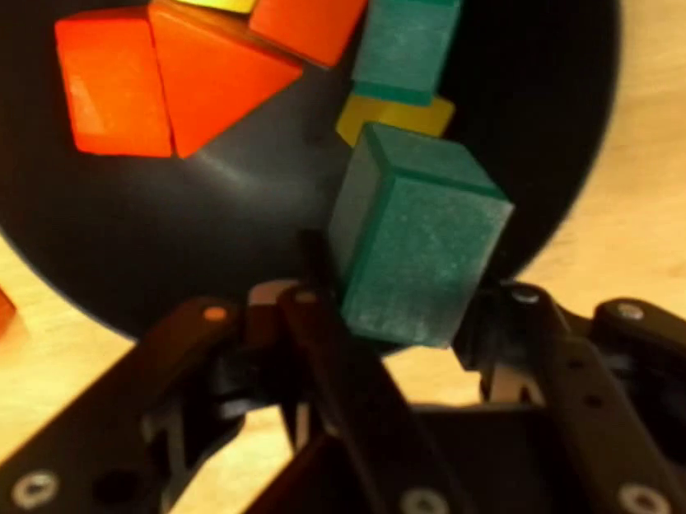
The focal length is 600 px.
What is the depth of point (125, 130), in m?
0.175
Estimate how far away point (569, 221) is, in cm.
23.0
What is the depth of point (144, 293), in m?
0.190
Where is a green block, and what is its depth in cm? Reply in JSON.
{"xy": [420, 216], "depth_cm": 12.7}
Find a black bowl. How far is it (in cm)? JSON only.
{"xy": [142, 232], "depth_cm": 20.4}
